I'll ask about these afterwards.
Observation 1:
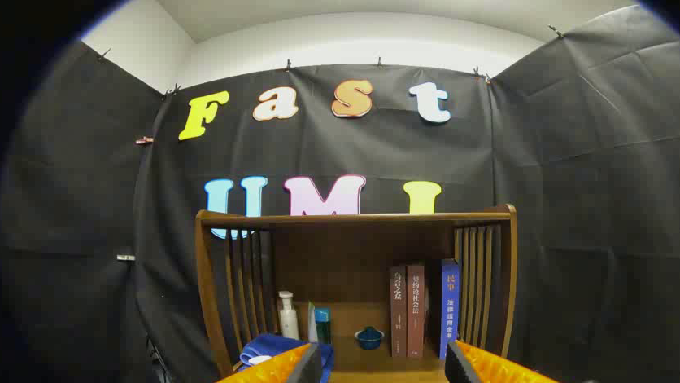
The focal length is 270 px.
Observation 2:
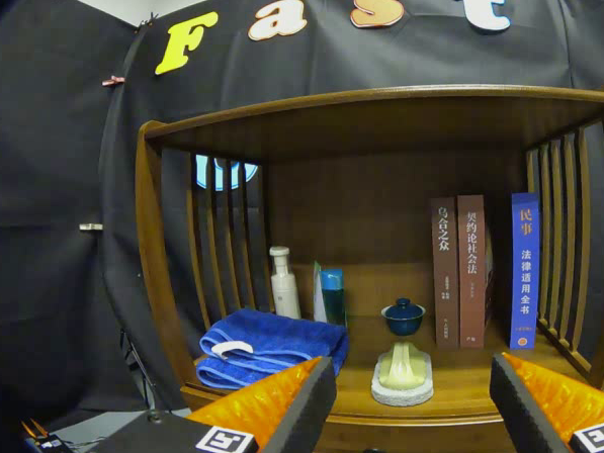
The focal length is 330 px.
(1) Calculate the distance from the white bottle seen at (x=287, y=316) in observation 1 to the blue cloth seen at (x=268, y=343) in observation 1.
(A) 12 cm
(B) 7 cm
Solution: (A)
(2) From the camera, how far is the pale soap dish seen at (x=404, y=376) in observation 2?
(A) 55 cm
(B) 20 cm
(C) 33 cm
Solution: (C)
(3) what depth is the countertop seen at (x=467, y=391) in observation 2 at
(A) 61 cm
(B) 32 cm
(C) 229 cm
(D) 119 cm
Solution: (B)
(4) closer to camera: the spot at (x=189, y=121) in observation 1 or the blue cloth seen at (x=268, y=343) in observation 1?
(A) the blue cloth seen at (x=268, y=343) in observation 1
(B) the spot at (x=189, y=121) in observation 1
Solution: (A)
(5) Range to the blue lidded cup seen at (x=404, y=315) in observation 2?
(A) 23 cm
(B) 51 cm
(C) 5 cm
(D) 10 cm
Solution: (B)
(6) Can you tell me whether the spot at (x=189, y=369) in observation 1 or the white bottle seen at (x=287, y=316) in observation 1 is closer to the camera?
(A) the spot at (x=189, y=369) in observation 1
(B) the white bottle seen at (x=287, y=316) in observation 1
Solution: (B)
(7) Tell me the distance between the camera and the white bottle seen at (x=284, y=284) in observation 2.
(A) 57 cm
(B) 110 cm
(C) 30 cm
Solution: (A)
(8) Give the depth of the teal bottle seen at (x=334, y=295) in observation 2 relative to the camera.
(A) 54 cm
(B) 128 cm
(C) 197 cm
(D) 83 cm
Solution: (A)
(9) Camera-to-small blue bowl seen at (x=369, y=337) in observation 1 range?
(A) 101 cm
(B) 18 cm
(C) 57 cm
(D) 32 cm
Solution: (C)
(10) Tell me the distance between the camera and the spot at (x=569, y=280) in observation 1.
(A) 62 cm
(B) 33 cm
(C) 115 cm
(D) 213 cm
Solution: (A)
